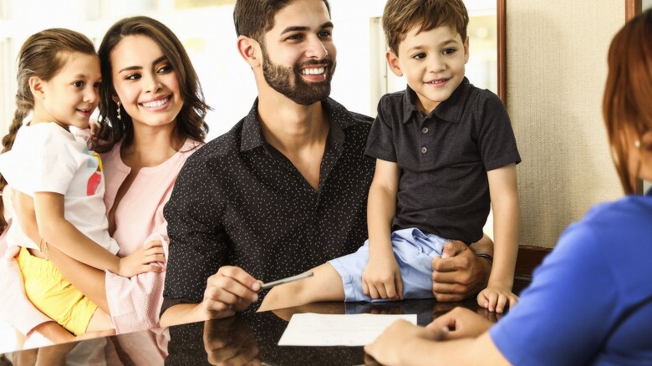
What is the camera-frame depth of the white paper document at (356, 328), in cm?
160.4
